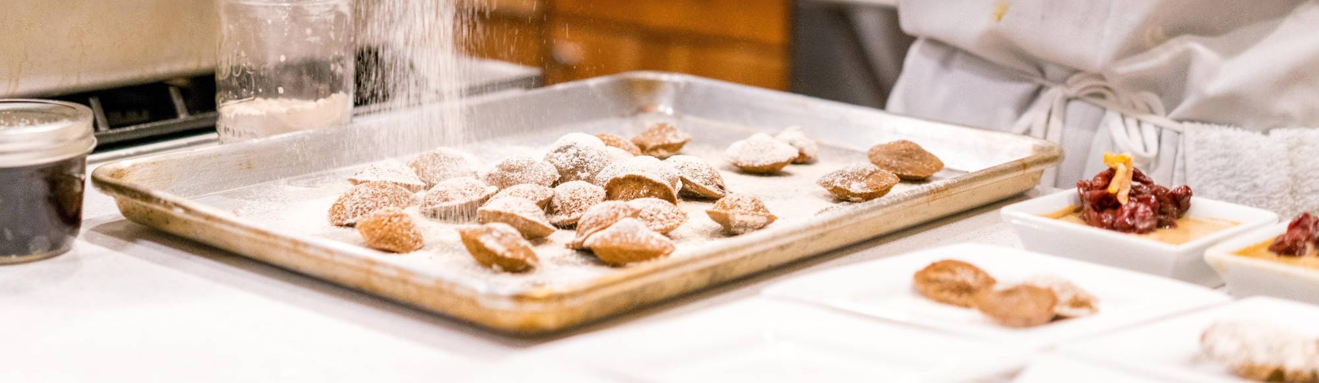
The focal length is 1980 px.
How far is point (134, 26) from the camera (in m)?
1.399
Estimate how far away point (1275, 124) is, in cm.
133.3
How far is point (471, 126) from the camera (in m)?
1.397
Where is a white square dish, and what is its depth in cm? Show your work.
Pixel: (1008, 268)
Edges: (766, 288), (1225, 300)
Span in the image = sqrt((1225 - 766)^2 + (300 - 288)^2) = 459 px
Real span: about 22.0 cm
Depth = focal length * real span / span in the image = 1980 * 22.0 / 459 = 94.9 cm
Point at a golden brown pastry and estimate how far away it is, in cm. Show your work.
Pixel: (628, 243)
Edges: (584, 243), (671, 243)
Span in the image = 671 - 584 = 87 px
Real span: about 4.5 cm
Depth = focal length * real span / span in the image = 1980 * 4.5 / 87 = 102.4 cm
